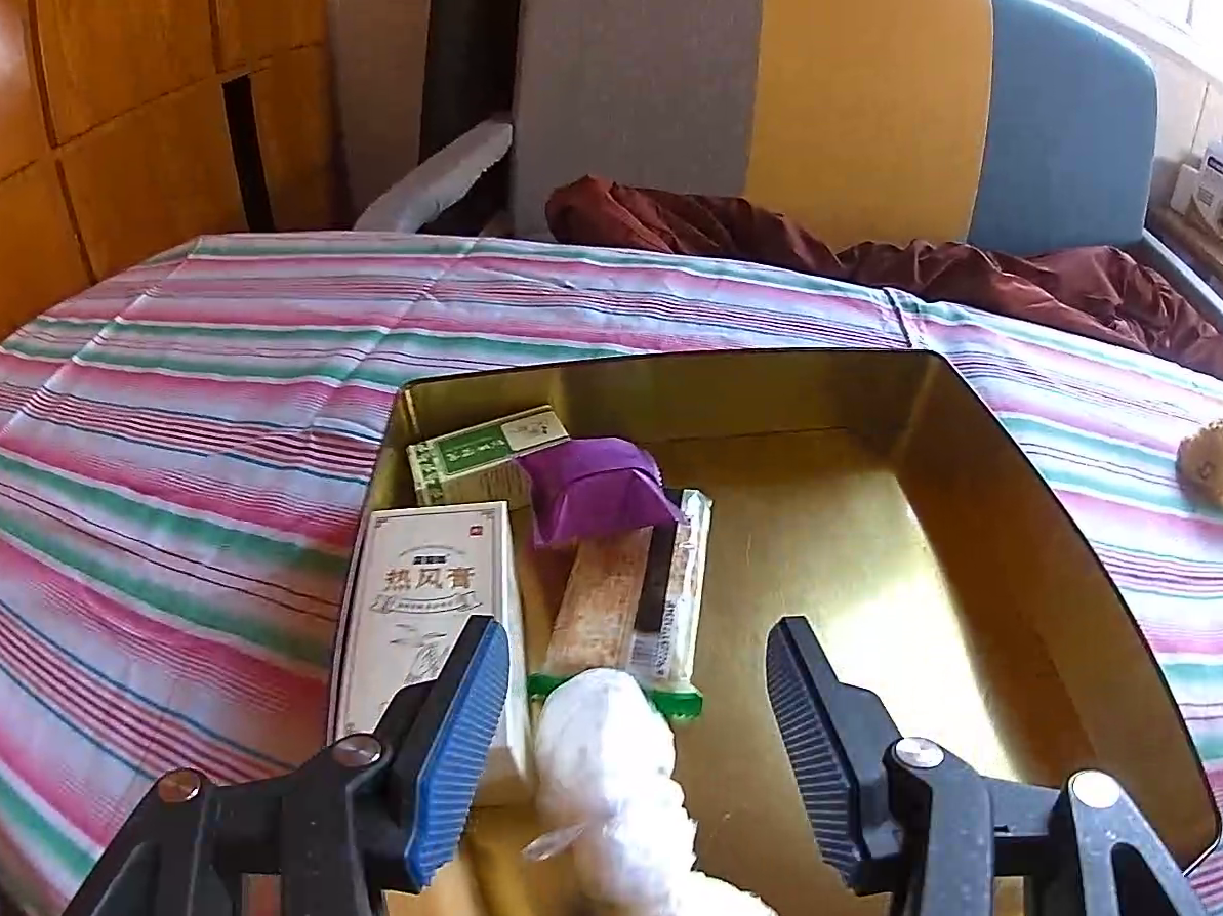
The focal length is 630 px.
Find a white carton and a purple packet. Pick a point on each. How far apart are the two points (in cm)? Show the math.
White carton: at (436, 567), depth ≈ 19.2 cm
Purple packet: at (589, 488), depth ≈ 22.8 cm
Difference across the image ≈ 5.3 cm
Depth difference = 22.8 − 19.2 = 3.6 cm
Total distance = √(difference across the image² + depth difference²) = √(5.3² + 3.6²) = 6.4 cm
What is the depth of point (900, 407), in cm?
31.6
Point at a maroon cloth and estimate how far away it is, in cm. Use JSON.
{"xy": [1102, 293], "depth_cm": 54.2}
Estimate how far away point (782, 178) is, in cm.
86.9
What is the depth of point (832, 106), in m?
0.799
